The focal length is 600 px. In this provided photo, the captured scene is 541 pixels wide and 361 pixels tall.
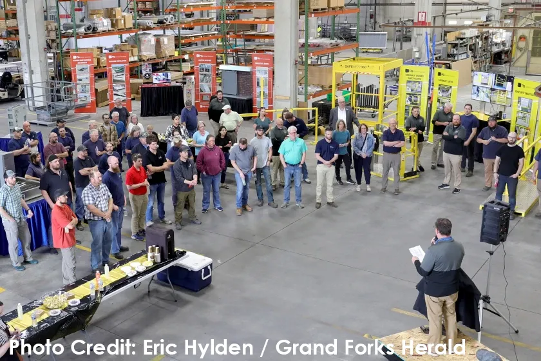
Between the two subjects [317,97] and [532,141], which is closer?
[532,141]

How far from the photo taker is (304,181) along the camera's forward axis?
14539 mm

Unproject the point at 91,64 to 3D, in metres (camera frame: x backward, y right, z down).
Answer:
(-21.91, -6.56, -4.25)

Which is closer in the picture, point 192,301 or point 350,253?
point 192,301

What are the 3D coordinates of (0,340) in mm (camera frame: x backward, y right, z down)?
(-6027, -2730, 1611)

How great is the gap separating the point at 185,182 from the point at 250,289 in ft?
9.72

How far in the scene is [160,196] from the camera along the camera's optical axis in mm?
11695

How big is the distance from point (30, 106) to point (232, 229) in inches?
568

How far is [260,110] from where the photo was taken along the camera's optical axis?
47.1 feet

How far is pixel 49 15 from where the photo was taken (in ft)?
108

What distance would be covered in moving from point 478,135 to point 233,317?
327 inches

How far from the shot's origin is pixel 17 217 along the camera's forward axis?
9695mm

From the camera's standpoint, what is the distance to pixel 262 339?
7875mm

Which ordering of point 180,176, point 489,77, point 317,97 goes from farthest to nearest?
1. point 317,97
2. point 489,77
3. point 180,176

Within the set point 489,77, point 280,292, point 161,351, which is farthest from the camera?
point 489,77

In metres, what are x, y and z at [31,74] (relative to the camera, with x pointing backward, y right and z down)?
(-22.12, -8.85, -3.93)

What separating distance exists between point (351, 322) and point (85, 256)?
16.3 ft

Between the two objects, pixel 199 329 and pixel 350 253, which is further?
pixel 350 253

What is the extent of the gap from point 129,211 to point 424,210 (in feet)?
20.5

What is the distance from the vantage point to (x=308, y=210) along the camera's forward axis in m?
12.6

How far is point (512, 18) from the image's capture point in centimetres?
3716

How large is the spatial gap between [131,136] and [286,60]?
7.46 metres

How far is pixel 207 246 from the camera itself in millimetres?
10805
